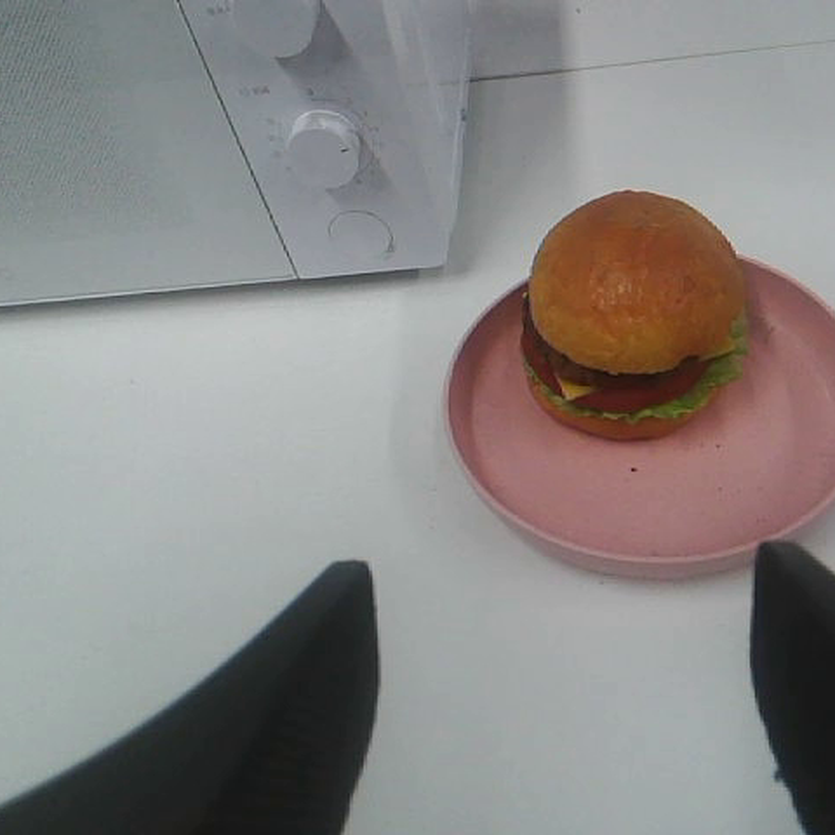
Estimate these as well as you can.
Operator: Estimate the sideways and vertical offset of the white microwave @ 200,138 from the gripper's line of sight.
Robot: left: 6.9 inches, then up: 1.4 inches
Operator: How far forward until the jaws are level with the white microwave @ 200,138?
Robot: about 14.9 inches
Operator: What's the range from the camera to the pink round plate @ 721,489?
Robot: about 16.0 inches
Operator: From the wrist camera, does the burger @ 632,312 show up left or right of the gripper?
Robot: right
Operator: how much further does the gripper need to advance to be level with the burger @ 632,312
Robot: about 10.5 inches
